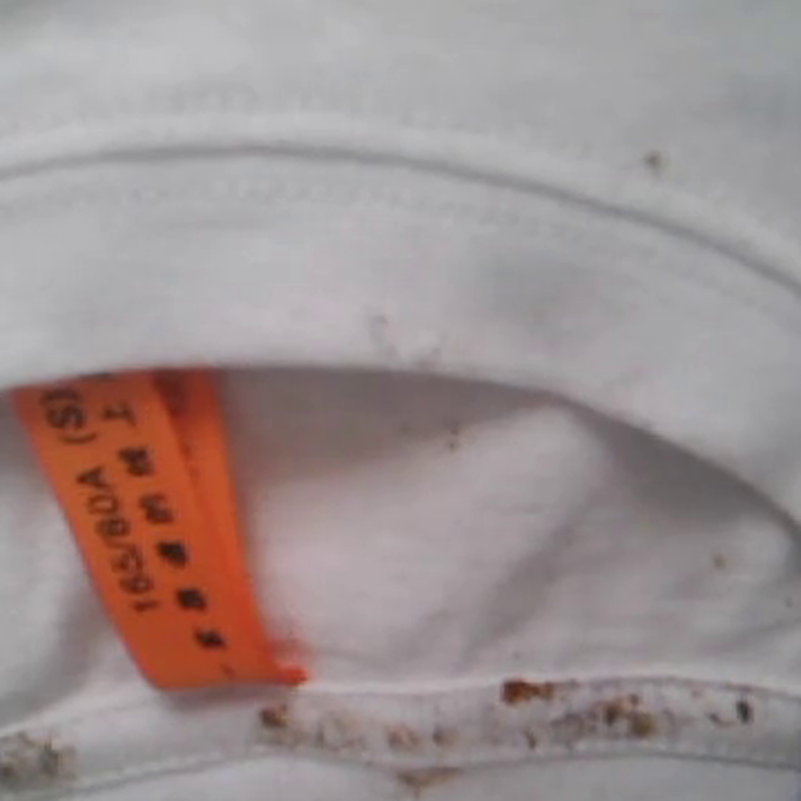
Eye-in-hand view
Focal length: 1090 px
Would pushing the orange neck tag at (168,536) toward the back collar send it rightward in this image? yes
If the camera were level and pointing due south, would the orange neck tag at (168,536) be toward the west or east? east
